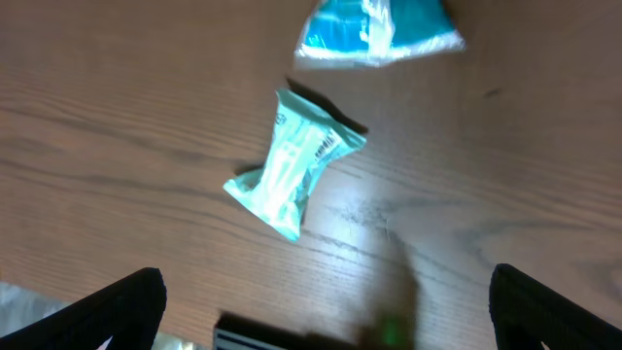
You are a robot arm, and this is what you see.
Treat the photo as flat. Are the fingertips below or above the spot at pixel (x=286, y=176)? Below.
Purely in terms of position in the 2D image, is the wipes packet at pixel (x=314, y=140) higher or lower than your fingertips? Higher.
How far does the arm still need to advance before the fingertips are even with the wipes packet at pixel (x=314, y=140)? About 0.180 m.
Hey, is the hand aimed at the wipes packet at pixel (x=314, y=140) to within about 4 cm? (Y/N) Y
